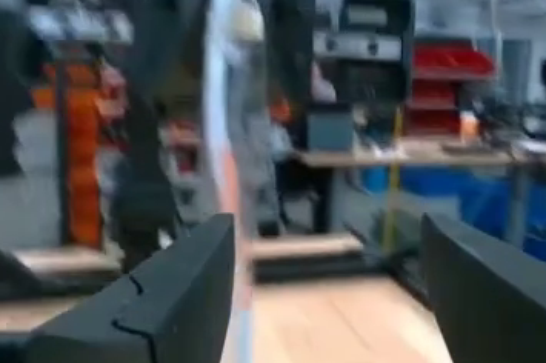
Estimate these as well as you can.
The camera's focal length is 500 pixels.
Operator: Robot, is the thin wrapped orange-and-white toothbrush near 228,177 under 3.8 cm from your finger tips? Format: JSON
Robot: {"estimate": false}
